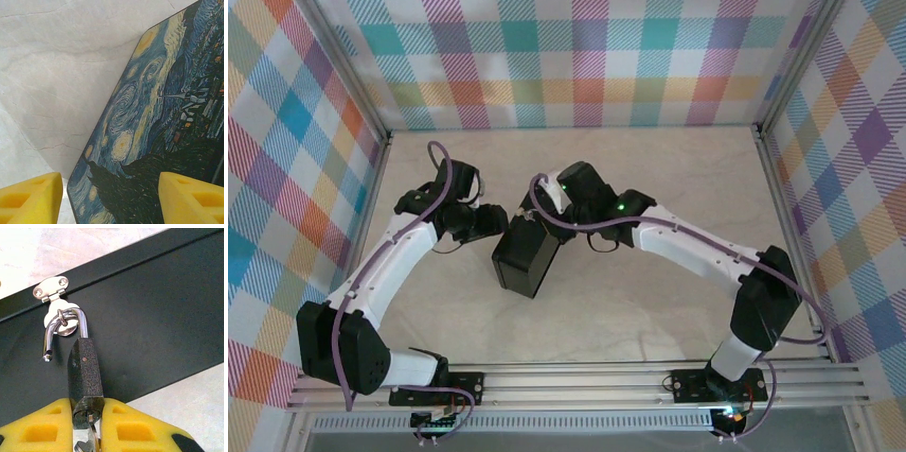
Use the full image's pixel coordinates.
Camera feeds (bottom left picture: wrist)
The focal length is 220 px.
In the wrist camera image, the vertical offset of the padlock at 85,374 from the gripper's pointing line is 1.9 centimetres up.
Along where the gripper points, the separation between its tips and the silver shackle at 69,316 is 4.6 centimetres.
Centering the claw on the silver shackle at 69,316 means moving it 0.9 centimetres to the left and 2.6 centimetres up.
